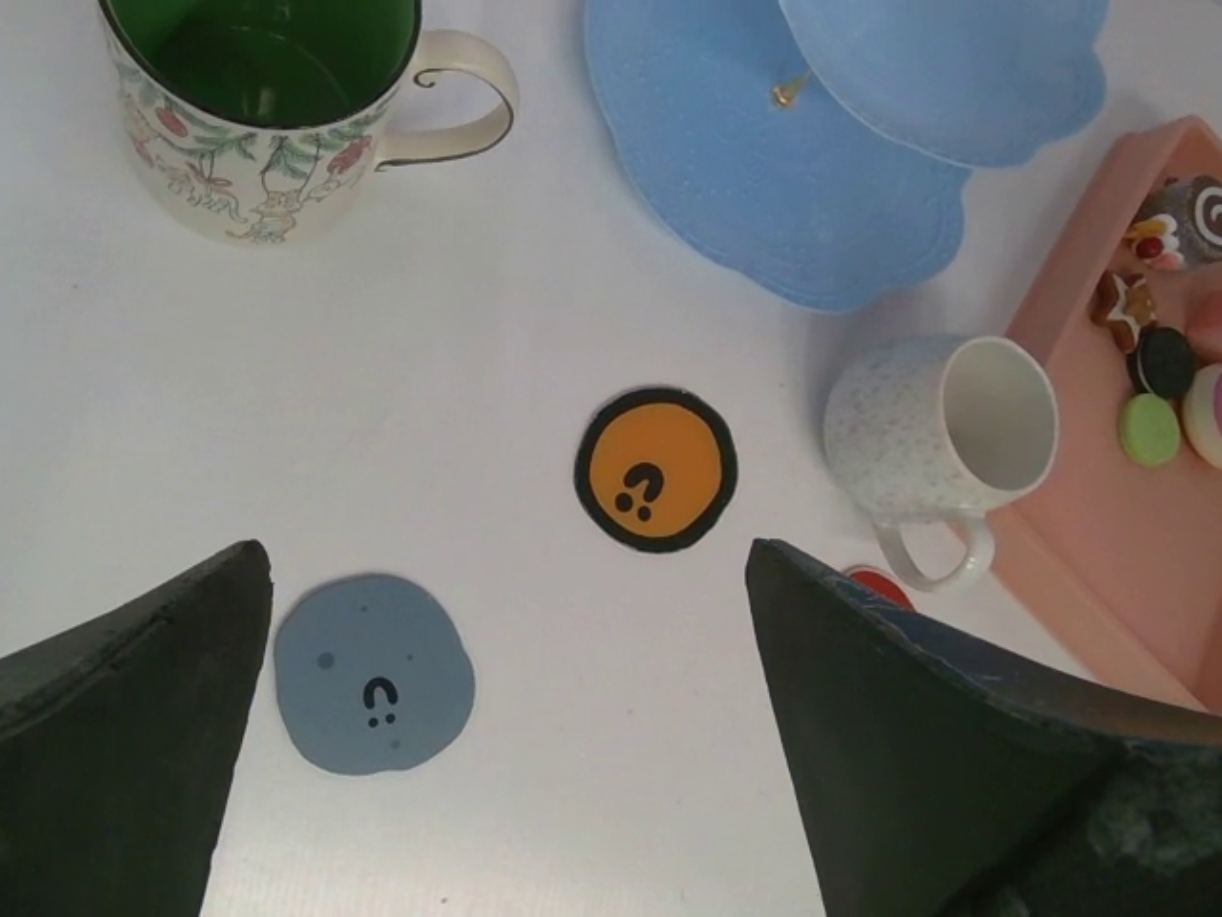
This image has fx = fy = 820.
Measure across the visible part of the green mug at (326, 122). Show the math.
Physical size ~ 14.5 cm
Endpoints: (125, 122), (510, 122)
Apparent size = 510 - 125 = 385 px
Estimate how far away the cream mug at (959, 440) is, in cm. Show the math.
Physical size ~ 10.5 cm
Endpoints: (860, 505), (1049, 383)
Apparent size = sqrt((1049 - 860)**2 + (505 - 383)**2) = 225 px
Depth = focal length * physical size / apparent size = 820 * 10.5 / 225 = 38.3 cm
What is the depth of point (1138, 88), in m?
0.577
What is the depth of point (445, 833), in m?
0.360
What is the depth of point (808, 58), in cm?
33.0
